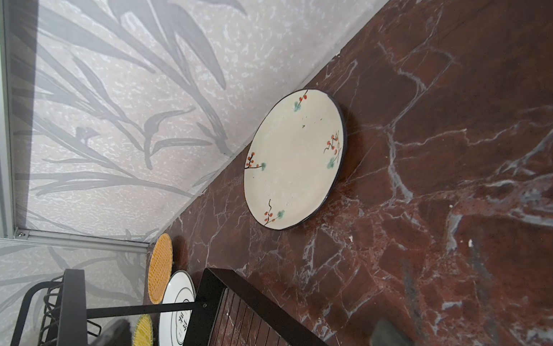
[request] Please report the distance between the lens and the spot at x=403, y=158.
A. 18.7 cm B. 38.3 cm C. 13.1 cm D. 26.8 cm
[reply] D.
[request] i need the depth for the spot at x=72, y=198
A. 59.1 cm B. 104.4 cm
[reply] A.
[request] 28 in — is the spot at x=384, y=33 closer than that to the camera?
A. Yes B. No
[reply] A.
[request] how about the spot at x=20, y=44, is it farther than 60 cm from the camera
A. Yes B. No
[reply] B.
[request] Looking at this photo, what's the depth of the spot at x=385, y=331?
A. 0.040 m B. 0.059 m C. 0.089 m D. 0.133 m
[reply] C.
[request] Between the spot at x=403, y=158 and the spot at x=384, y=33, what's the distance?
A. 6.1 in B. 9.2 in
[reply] A.
